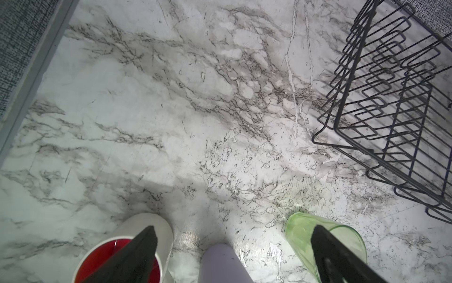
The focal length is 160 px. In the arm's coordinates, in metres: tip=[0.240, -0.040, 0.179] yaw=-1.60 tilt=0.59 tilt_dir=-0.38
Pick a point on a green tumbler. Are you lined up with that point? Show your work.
Green tumbler: pixel (302, 222)
Where the gripper would land: (207, 187)
Offset right in the image ≈ 0.150 m
Offset up in the image ≈ -0.052 m
Image right, in the arm's axes = (cos(yaw), sin(yaw)) = (cos(-1.60), sin(-1.60)) = (-0.029, -1.000)
Image up, in the arm's axes = (-sin(yaw), cos(yaw)) = (1.000, -0.029)
Move = offset right × image right + offset up × image up = 0.150 × (-0.029, -1.000) + (-0.052) × (1.000, -0.029) = (-0.056, -0.148) m
Target = tip + move = (0.240, -0.040) + (-0.056, -0.148) = (0.184, -0.188) m
Length of the move = √((-0.056)² + (-0.148)²) = 0.158 m
Lined up (within 0.02 m)? 0.158 ≥ 0.02, so no
